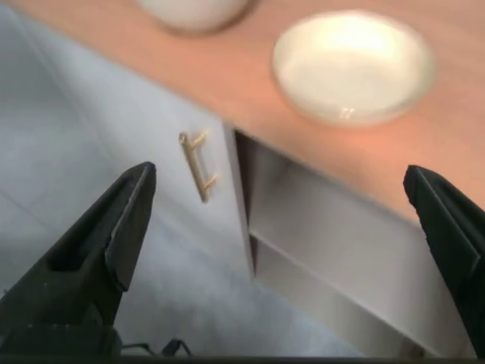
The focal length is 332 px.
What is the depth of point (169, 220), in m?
0.960
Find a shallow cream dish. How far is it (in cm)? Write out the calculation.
Location: (354, 67)
Opposite edges: (278, 82), (429, 50)
Size in the image = sqrt((429 - 278)^2 + (82 - 50)^2) = 154 px
Physical size: about 14.7 cm
Distance = focal length * physical size / size in the image = 332 * 14.7 / 154 = 31.7 cm
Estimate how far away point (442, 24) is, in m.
0.371
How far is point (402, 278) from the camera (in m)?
0.581
